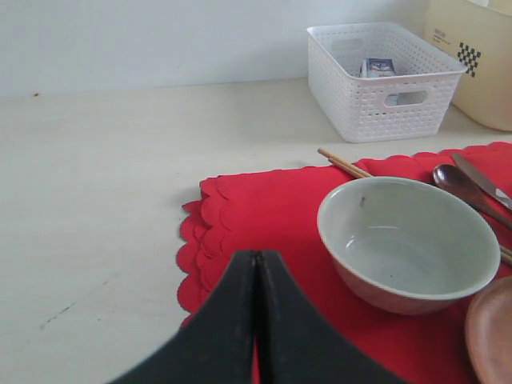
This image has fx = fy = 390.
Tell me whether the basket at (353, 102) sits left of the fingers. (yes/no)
no
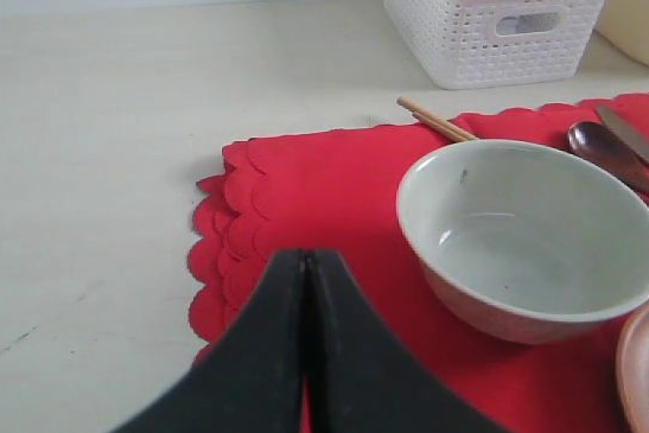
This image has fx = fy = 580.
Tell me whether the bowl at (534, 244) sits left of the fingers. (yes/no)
no
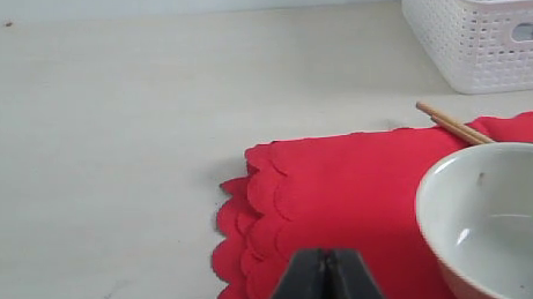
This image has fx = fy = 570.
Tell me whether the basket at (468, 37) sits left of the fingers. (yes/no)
no
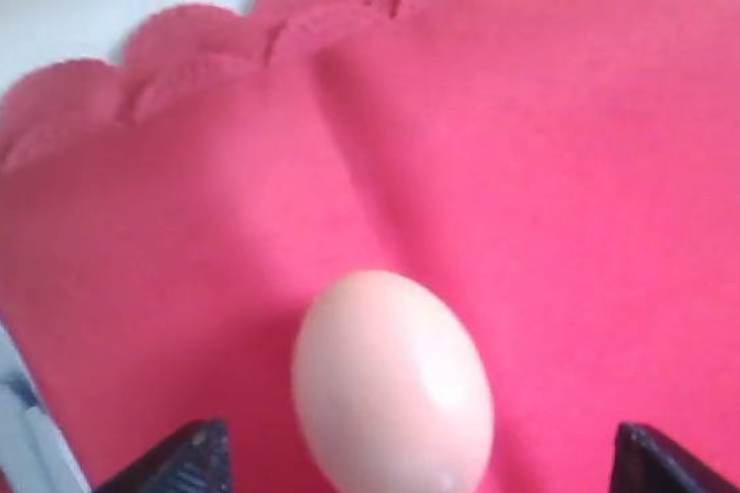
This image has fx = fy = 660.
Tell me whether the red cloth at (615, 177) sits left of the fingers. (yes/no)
no
